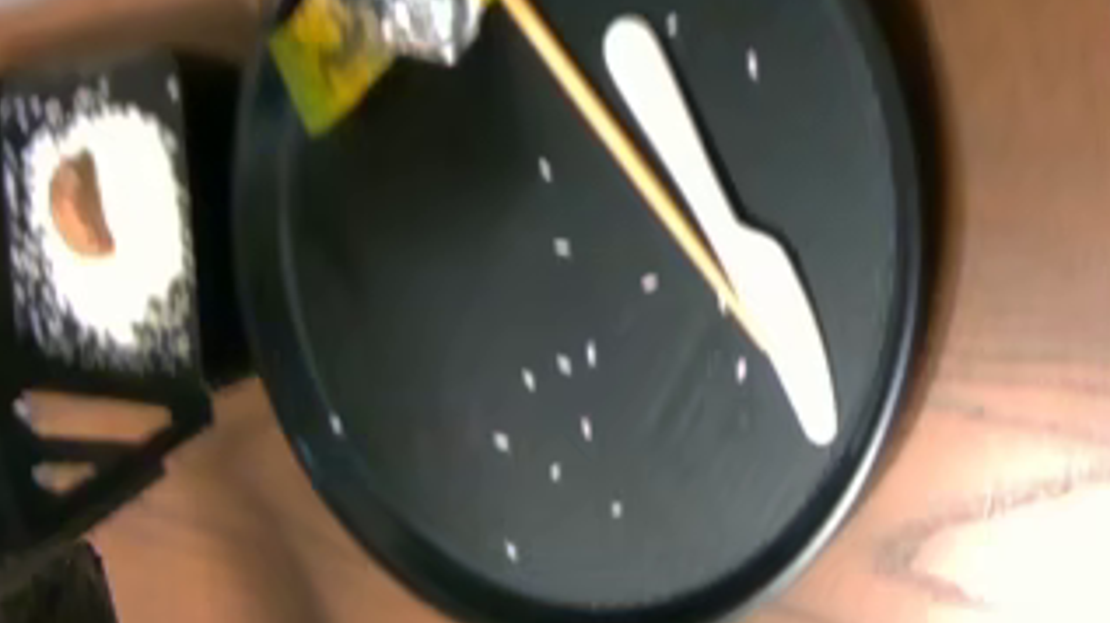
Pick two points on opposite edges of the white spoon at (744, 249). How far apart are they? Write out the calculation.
Real size ≈ 17.4 cm
Endpoints: (619, 18), (836, 418)
Apparent size = √((836 - 619)² + (418 - 18)²) = 455 px
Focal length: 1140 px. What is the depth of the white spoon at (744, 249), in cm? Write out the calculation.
Depth = focal length · real size / apparent size = 1140 · 17.4 / 455 = 43.6 cm
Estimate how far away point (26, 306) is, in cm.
69.6
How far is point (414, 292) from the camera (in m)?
0.522
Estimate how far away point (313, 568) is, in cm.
57.9
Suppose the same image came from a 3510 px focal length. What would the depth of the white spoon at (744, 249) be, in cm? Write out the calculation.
Depth = focal length · real size / apparent size = 3510 · 17.4 / 455 = 134.2 cm
